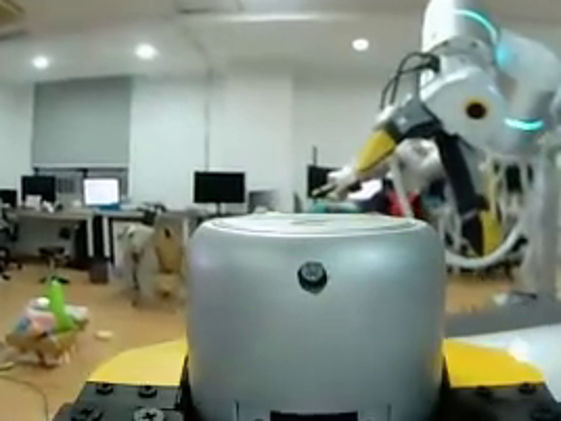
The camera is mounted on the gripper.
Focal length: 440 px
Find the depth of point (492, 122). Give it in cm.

41.2 cm

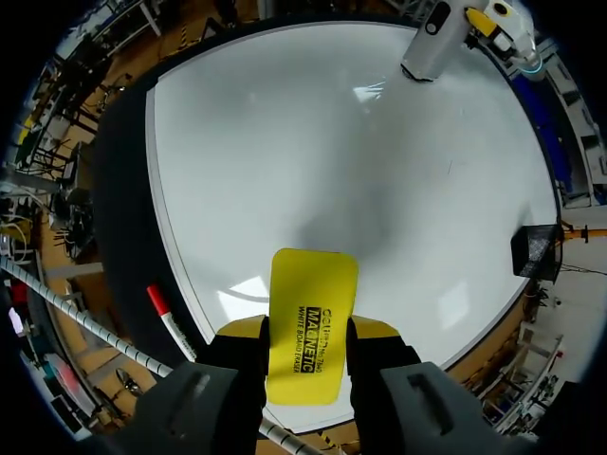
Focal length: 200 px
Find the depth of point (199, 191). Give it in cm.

18.1 cm

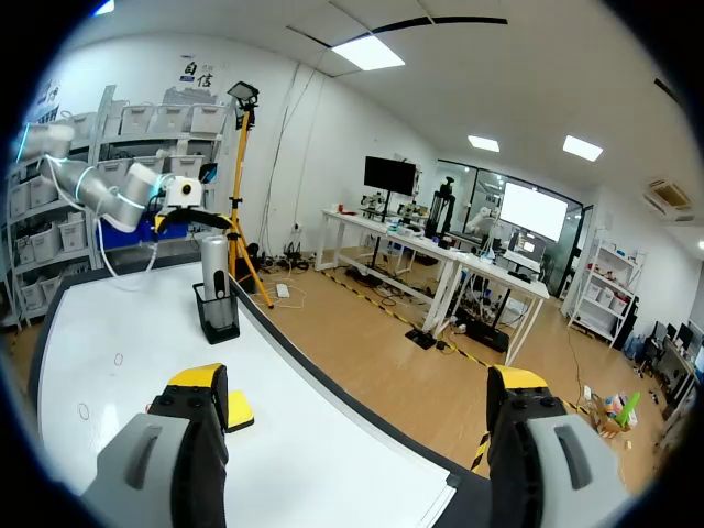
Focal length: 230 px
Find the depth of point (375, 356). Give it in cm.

156.9 cm

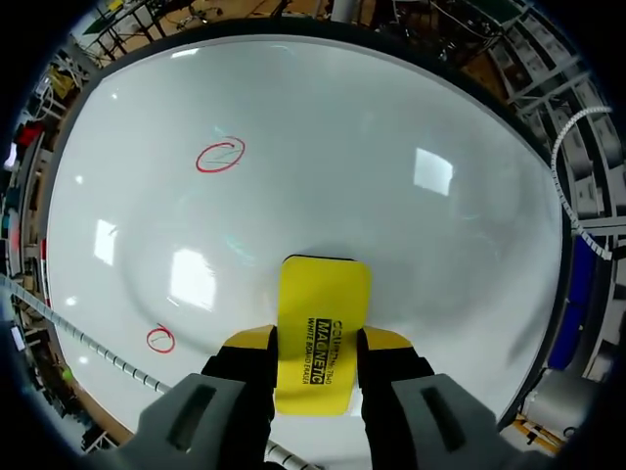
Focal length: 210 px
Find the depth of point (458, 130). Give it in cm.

14.1 cm

